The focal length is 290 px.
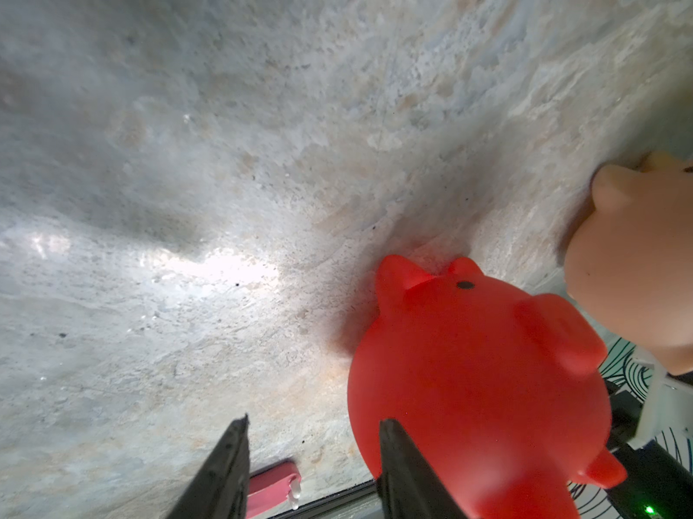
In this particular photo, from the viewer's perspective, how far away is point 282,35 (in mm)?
83

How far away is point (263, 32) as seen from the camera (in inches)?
3.18

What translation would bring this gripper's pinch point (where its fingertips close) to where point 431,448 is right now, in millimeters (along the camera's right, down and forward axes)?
(43, 16, 22)

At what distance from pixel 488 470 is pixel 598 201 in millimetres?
195

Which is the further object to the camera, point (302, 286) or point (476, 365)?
point (302, 286)

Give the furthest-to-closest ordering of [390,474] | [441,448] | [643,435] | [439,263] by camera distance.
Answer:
1. [643,435]
2. [439,263]
3. [441,448]
4. [390,474]

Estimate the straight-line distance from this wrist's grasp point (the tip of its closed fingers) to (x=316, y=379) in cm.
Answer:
10.0

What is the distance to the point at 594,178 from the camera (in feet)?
0.72

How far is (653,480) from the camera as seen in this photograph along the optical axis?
0.26 m

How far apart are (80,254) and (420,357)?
128mm

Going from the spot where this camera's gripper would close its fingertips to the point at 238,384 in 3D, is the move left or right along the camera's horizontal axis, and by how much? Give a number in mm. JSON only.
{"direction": "left", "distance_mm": 49}

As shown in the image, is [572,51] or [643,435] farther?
[643,435]

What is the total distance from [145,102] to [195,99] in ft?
0.04

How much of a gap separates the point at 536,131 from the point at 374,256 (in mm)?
103

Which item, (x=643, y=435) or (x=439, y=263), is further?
(x=643, y=435)

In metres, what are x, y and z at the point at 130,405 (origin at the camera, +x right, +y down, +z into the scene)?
(-0.102, 0.064, 0.124)

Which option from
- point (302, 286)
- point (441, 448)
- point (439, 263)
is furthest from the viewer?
point (439, 263)

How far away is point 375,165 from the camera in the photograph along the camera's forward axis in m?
0.12

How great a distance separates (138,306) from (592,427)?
0.17m

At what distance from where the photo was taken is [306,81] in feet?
0.30

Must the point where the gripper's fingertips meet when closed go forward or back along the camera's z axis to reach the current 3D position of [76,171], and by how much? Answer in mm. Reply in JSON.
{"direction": "back", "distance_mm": 20}

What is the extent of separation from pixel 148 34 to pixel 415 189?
0.11 meters

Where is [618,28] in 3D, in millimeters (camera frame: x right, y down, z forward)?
(123, -99, 151)

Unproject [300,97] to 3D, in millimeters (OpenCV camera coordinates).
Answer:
(-16, -49, 94)

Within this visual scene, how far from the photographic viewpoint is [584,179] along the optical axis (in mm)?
216

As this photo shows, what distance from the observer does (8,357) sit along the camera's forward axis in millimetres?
88

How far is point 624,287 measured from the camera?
206mm
